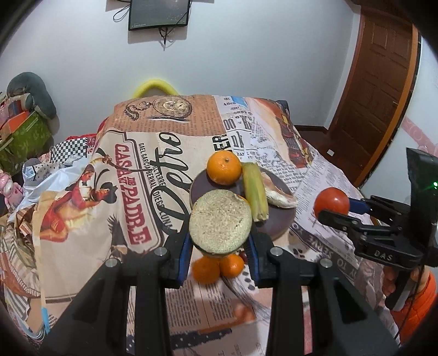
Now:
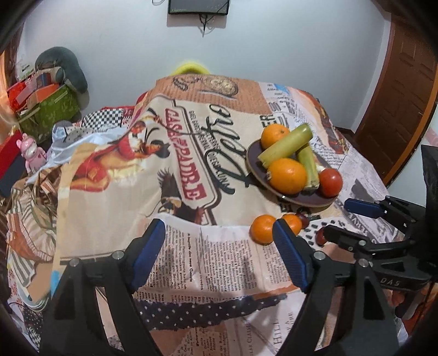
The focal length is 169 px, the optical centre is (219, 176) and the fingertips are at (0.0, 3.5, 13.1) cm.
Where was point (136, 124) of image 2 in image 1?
[86, 170]
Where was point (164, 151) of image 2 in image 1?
[111, 196]
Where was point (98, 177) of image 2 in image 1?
[59, 228]
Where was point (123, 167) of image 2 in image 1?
[77, 218]
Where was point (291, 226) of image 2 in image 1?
[232, 266]
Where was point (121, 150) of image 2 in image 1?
[74, 200]
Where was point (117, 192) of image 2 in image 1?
[76, 241]
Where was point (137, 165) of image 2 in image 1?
[88, 214]
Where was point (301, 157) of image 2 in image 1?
[247, 185]
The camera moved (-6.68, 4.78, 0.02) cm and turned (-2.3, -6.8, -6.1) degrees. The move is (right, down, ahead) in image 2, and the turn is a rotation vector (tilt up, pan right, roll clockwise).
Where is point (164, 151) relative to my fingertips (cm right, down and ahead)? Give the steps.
In image 1: (111, 196)
Lens distortion: too large to triangulate
Depth by eye ≈ 27.4 cm
Right of the camera ≈ -9.4 cm
Down from the camera ≈ -4.3 cm
From the fingertips = (right, down, depth) - fingertips = (-9.4, -4.3, 27.4) - (0.0, 3.5, 13.1) = (-9.4, -7.8, 14.3) cm
Between the fingers? no
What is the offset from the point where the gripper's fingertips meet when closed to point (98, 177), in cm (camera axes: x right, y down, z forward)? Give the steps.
In image 1: (59, 228)
Lens distortion: too large to triangulate
Depth by eye ≈ 19.8 cm
Right of the camera ≈ -17.5 cm
Down from the camera ≈ 0.2 cm
From the fingertips = (right, down, depth) - fingertips = (-17.5, 0.2, 19.8) - (0.0, 3.5, 13.1) = (-17.5, -3.3, 6.7) cm
Between the fingers? no
